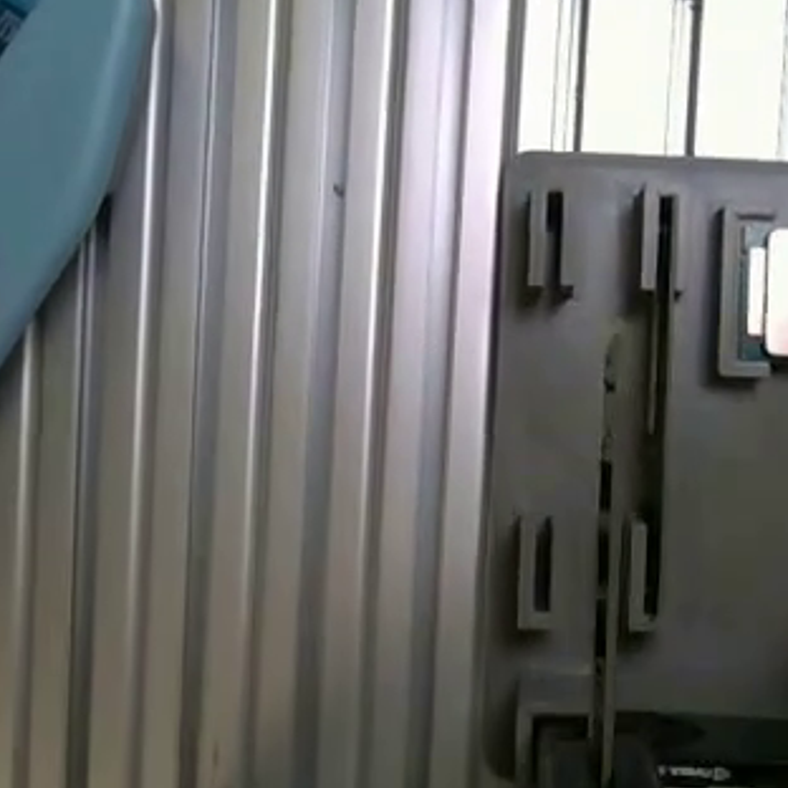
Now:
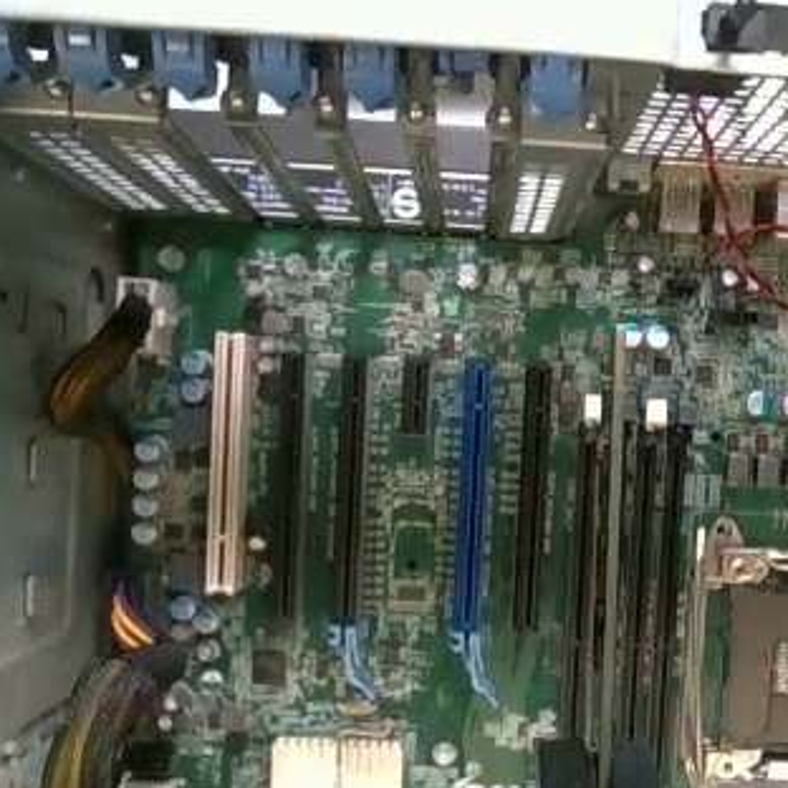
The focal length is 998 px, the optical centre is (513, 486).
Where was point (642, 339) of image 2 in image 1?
out of view
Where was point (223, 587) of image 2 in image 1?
out of view
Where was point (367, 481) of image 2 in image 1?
out of view
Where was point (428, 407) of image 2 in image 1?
out of view
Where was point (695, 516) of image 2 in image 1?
out of view
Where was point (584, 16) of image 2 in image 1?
out of view
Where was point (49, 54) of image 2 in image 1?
out of view
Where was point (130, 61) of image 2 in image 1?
out of view
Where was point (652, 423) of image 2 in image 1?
out of view
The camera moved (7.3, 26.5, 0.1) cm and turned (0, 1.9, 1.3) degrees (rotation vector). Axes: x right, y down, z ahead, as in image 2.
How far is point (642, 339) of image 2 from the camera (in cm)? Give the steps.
In image 1: out of view, so can't triangulate
Depth by eye ~ 34.2 cm
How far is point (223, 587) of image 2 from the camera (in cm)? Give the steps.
In image 1: out of view, so can't triangulate
Depth by eye ~ 32.9 cm
